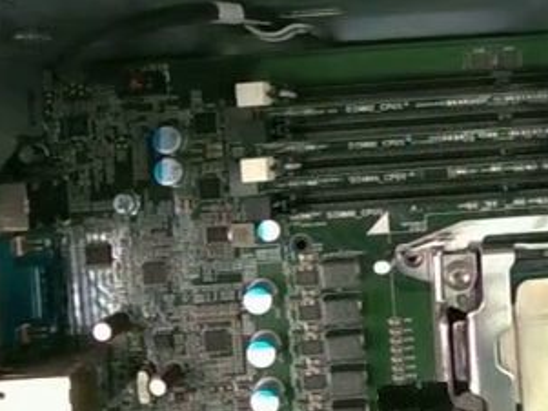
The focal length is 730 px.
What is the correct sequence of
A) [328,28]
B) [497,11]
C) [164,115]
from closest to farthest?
[497,11] → [328,28] → [164,115]

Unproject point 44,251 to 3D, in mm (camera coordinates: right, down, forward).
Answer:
(-65, 13, 219)

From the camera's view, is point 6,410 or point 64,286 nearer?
point 6,410

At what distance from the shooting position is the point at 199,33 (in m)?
0.187

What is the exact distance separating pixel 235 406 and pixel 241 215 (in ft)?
0.182

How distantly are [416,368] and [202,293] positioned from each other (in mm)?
65

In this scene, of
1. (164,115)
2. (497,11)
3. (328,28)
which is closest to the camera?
(497,11)

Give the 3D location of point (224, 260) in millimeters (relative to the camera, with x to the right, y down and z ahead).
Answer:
(-14, 16, 215)

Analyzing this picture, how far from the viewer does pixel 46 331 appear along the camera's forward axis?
0.217 metres

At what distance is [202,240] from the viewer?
0.707ft

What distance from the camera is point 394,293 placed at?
21.0 cm

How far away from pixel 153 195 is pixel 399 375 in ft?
0.290

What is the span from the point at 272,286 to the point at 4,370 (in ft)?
0.235

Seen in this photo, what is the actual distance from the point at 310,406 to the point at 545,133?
104 mm

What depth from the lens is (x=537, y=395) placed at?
20.1 centimetres

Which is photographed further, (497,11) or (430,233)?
(430,233)

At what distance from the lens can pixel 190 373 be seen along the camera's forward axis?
8.64 inches

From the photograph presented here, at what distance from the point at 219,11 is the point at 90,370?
0.107 m

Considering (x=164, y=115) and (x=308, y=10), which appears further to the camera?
(x=164, y=115)

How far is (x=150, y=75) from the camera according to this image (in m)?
0.212

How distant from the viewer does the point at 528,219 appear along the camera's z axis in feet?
0.664

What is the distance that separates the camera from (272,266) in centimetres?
21.4

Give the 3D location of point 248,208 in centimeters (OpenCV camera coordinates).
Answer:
(-0.6, 0.0, 19.6)
